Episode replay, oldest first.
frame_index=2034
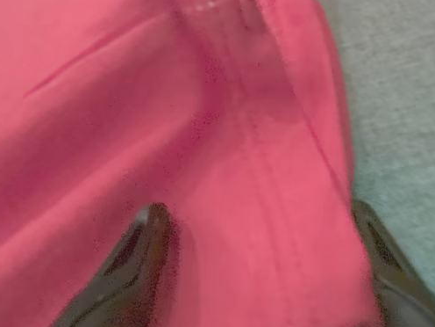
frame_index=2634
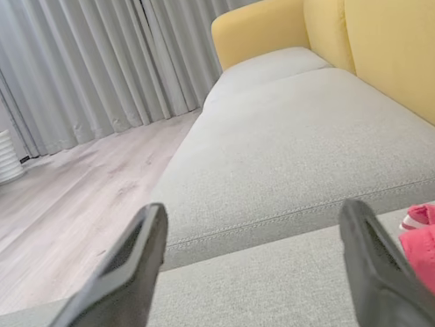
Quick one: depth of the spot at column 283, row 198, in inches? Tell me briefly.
Somewhere near 23.9 inches.

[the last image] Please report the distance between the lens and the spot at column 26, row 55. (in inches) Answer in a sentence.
The camera is 150.5 inches from the spot at column 26, row 55.

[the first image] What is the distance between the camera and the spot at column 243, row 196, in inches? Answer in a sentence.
It's about 4.0 inches away.

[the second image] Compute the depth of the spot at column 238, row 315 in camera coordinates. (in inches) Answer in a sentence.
The camera is 13.1 inches from the spot at column 238, row 315.

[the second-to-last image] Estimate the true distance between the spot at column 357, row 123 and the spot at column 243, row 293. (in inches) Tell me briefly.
Approximately 2.1 inches.

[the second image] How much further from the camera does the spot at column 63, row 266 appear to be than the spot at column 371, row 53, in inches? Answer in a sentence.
That's about 12.3 inches.

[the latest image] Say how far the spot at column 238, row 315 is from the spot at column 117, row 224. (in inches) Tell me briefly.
Looks like 58.8 inches.

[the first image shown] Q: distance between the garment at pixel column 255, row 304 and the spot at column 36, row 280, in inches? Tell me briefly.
Around 2.1 inches.

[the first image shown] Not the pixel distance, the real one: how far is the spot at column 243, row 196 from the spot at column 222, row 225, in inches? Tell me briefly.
roughly 0.3 inches

